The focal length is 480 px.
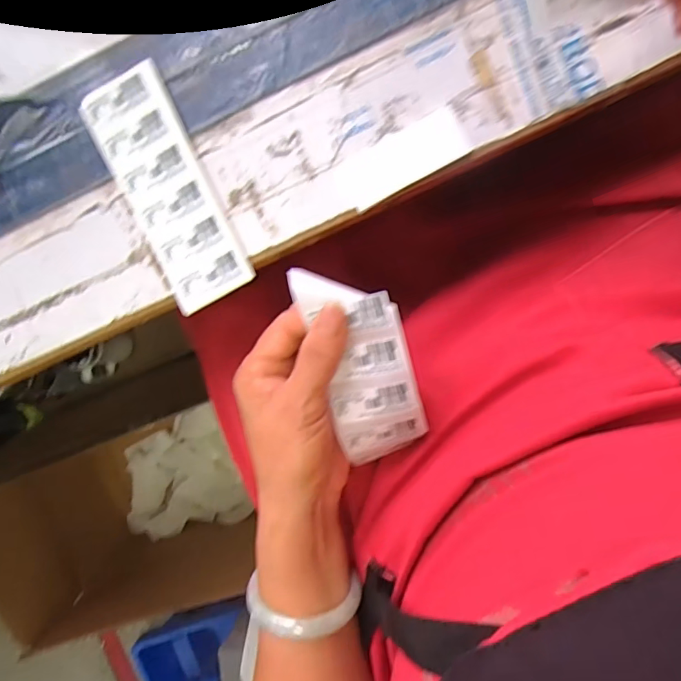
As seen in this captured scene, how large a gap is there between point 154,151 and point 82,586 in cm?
91.2

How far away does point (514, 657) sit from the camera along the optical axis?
177 millimetres

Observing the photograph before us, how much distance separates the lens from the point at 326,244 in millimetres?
416

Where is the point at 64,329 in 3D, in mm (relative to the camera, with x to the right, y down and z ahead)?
(-198, -8, 345)

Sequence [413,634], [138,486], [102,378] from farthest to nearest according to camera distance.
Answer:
[138,486] > [102,378] > [413,634]

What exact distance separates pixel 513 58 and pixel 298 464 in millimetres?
269

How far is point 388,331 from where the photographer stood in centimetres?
25.9

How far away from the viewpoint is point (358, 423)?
28.0cm

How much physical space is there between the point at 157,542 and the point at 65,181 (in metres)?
0.930

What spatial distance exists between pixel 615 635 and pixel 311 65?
0.325m

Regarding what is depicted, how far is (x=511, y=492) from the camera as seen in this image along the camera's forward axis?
24.0cm

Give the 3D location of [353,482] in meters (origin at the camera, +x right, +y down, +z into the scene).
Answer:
(0.009, 0.100, 0.338)

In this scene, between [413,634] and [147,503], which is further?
[147,503]

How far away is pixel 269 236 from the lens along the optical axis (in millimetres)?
315

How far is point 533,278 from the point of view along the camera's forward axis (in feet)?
1.105

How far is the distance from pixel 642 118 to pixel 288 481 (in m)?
0.339

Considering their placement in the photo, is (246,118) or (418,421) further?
(246,118)

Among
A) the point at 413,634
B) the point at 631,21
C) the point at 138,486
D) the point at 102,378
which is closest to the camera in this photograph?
the point at 413,634

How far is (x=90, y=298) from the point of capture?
0.338m

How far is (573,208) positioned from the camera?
35.9 centimetres

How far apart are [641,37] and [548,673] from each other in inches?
12.88

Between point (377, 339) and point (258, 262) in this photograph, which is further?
point (258, 262)

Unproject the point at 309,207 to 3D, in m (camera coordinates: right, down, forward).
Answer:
(-0.020, -0.087, 0.312)
